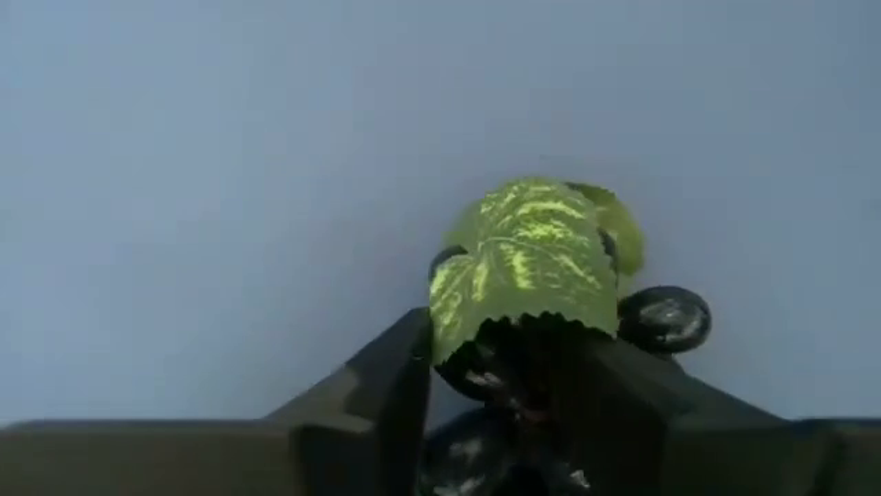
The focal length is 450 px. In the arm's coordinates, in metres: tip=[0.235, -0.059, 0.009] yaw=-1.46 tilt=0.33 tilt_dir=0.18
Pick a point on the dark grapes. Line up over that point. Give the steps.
Dark grapes: at (503, 379)
Going straight down, the gripper lands at: (485, 329)
Gap right in the picture ≈ 0.003 m
Gap up in the picture ≈ -0.008 m
Picture right, in the arm's axes = (cos(yaw), sin(yaw)) = (cos(-1.46), sin(-1.46)) = (0.111, -0.994)
Picture up, in the arm's axes = (-sin(yaw), cos(yaw)) = (0.994, 0.111)
Move = gap right × picture right + gap up × picture up = 0.003 × (0.111, -0.994) + (-0.008) × (0.994, 0.111) = (-0.008, -0.004) m
Target = tip + move = (0.235, -0.059) + (-0.008, -0.004) = (0.227, -0.063) m
Length of the move = √((-0.008)² + (-0.004)²) = 0.009 m
Already lined up (within 0.02 m)? 0.009 < 0.02, so yes
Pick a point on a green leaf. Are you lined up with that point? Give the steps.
Green leaf: at (529, 262)
Going straight down, the gripper lands at: (485, 329)
Gap right in the picture ≈ 0.007 m
Gap up in the picture ≈ 0.017 m
Picture right, in the arm's axes = (cos(yaw), sin(yaw)) = (cos(-1.46), sin(-1.46)) = (0.111, -0.994)
Picture up, in the arm's axes = (-sin(yaw), cos(yaw)) = (0.994, 0.111)
Move = gap right × picture right + gap up × picture up = 0.007 × (0.111, -0.994) + 0.017 × (0.994, 0.111) = (0.018, -0.005) m
Target = tip + move = (0.235, -0.059) + (0.018, -0.005) = (0.253, -0.064) m
Length of the move = √(0.018² + (-0.005)²) = 0.019 m
Lined up (within 0.02 m)? 0.019 < 0.02, so yes
